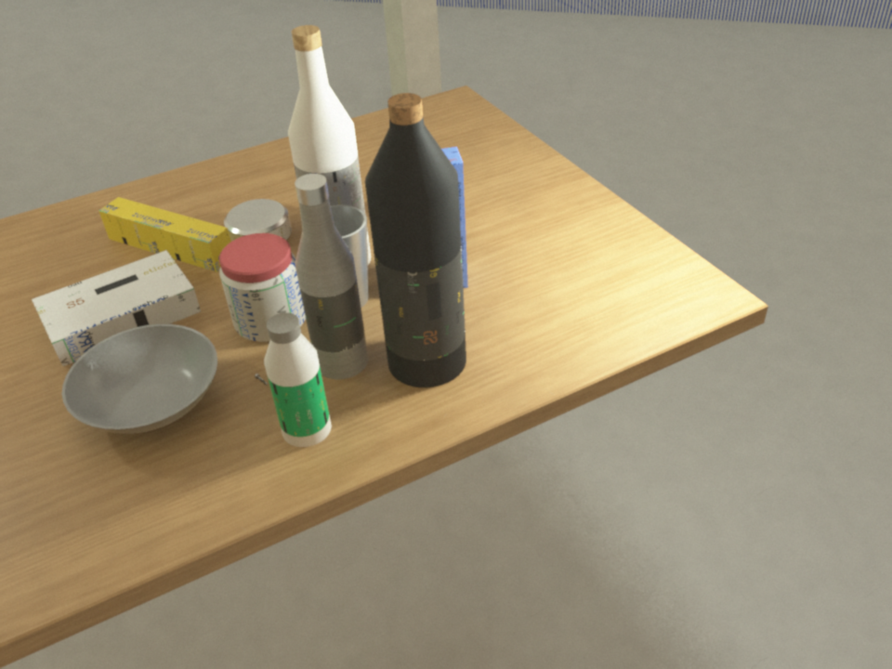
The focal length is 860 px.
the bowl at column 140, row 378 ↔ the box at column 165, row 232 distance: 23.5 cm.
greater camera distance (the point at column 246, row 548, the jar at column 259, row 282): The jar at column 259, row 282.
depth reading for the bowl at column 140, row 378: 95.8 cm.
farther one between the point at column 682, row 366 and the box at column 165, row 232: The point at column 682, row 366.
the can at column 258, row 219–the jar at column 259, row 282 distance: 21.6 cm.
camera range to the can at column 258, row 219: 113.5 cm.
